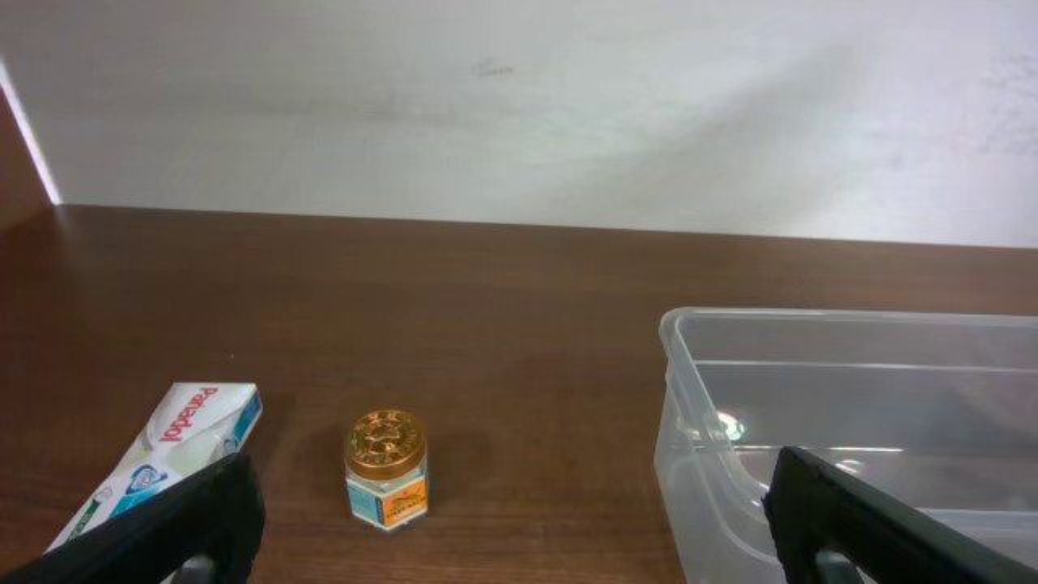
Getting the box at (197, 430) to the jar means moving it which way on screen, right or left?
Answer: Right
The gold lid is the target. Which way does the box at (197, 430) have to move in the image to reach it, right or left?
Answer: Right
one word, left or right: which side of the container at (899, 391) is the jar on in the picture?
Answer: Left
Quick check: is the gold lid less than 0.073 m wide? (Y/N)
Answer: Y
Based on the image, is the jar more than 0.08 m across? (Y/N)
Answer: N
